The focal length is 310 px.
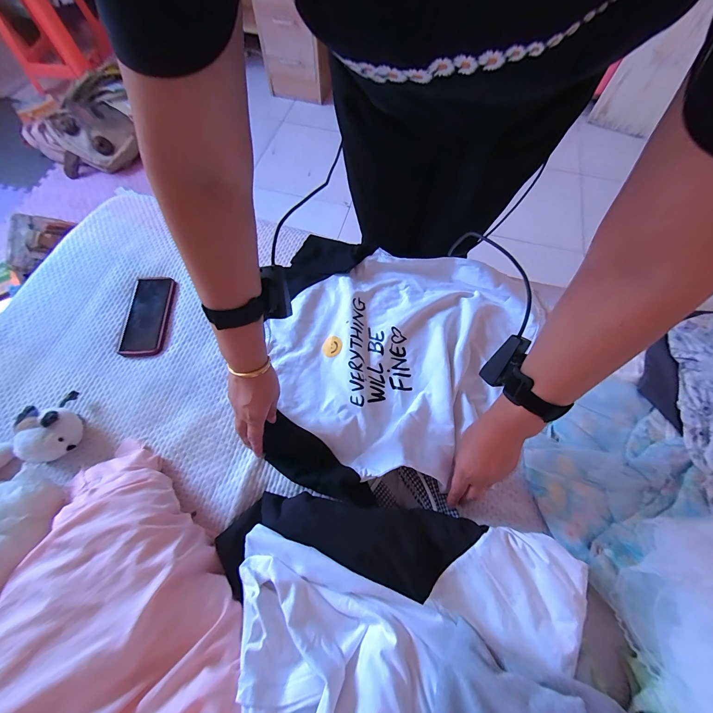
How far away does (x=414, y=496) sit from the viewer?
0.489 m

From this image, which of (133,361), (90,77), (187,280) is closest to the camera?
(133,361)

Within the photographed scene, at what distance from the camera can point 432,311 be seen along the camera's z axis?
609 mm

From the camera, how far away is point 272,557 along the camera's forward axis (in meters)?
0.396

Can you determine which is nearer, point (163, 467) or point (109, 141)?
point (163, 467)

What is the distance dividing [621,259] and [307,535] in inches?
17.36

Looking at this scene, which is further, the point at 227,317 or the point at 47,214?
the point at 47,214

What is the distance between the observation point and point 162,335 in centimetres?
60.6

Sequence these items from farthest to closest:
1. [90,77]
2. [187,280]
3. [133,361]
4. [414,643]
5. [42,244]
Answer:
[90,77] → [42,244] → [187,280] → [133,361] → [414,643]

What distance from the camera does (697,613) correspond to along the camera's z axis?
385 millimetres

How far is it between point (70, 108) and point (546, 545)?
250.0 cm

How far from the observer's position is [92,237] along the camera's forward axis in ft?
2.292

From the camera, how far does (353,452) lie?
515 mm

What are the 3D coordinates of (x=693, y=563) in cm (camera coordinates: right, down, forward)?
(41.4, 25.5, 38.6)

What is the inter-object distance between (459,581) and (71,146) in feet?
7.423

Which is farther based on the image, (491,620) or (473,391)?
(473,391)

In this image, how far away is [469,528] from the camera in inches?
16.99

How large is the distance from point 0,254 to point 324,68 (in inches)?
72.05

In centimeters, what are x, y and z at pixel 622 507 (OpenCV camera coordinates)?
(41.0, 23.2, 48.3)

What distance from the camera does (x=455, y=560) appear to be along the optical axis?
1.340 feet

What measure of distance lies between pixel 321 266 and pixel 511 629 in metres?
0.632

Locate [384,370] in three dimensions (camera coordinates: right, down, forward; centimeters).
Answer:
(5.0, 2.6, 57.4)

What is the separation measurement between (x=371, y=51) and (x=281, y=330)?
429 mm
